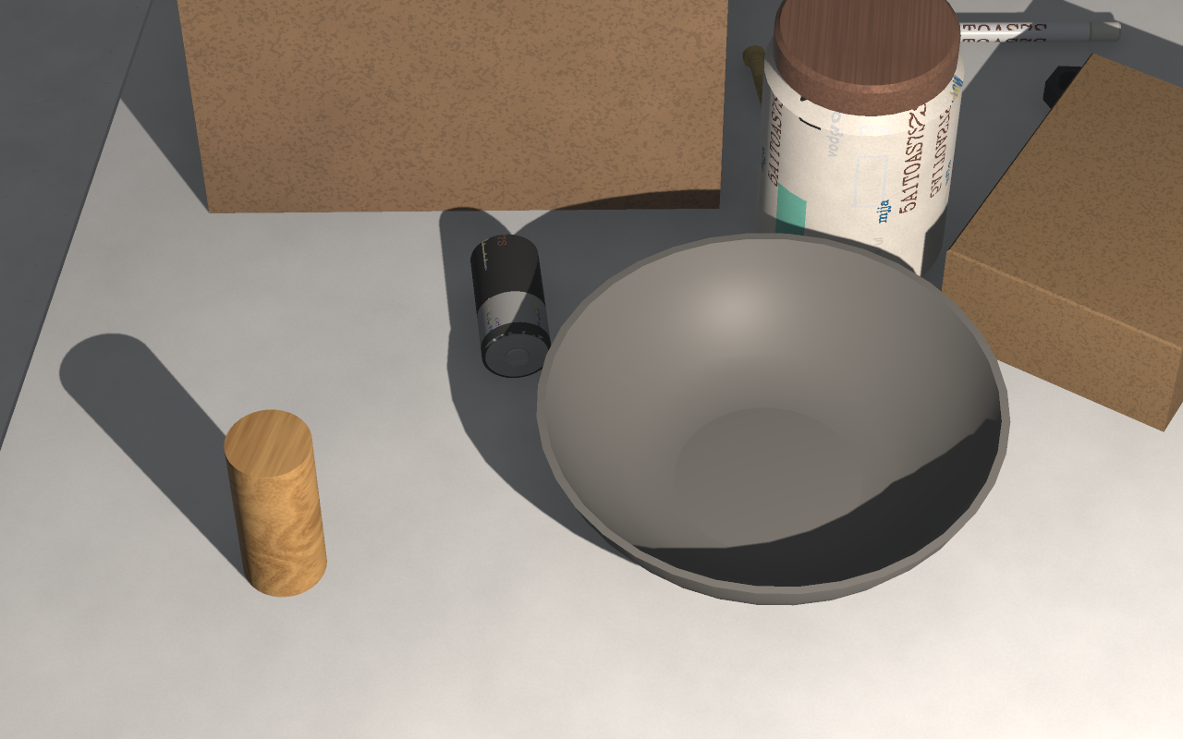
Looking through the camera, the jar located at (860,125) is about 1.020 metres away.
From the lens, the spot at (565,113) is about 1.085 metres away.
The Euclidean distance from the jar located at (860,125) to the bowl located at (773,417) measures 0.112 metres.
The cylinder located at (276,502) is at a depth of 0.962 metres.
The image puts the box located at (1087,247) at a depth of 1.046 metres.
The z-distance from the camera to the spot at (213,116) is 1.085 metres.
